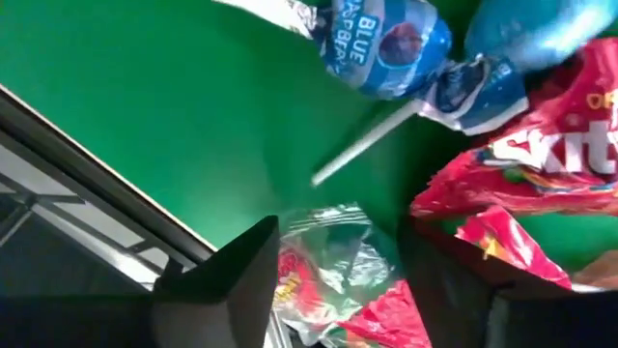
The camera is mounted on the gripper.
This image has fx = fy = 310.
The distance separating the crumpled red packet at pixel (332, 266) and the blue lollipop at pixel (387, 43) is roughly 3.1 inches.
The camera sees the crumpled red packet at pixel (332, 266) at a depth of 4.4 inches.
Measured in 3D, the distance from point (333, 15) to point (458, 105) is 1.3 inches.
